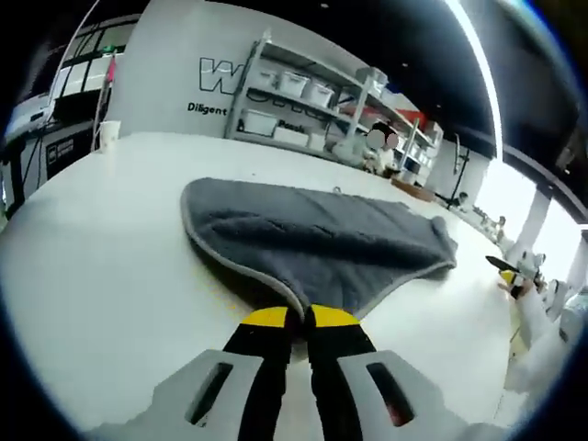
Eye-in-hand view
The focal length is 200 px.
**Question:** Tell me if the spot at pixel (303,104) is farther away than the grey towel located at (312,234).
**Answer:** Yes

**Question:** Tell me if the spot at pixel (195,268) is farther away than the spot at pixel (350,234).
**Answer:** No

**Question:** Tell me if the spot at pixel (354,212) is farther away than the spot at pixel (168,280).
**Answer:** Yes

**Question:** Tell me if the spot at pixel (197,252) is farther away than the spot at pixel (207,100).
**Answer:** No

